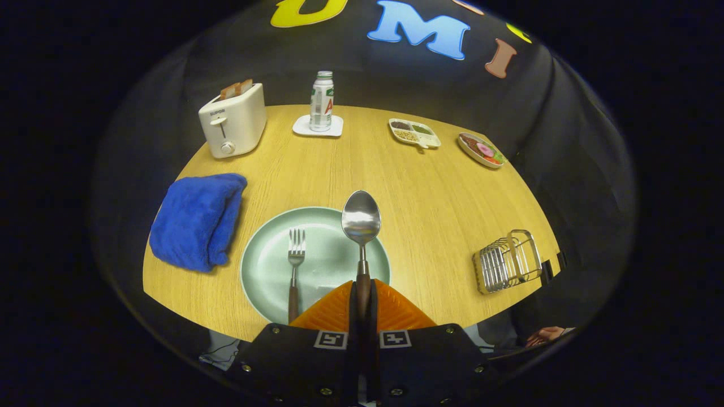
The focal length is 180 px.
**Question:** distance the spoon near [361, 225] and point [414, 247]
Use meters.
**Answer:** 0.16

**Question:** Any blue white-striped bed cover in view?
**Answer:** Nope.

**Question:** How far from the camera would you say point [404, 173] is (meters)?
**Answer:** 0.40

**Question:** Give the pixel coordinates of the wooden worktop.
**Answer:** [440, 203]

**Question:** Where in the image do you see a white toaster, and how far from the camera (in meters)?
**Answer:** [233, 120], 0.24 meters

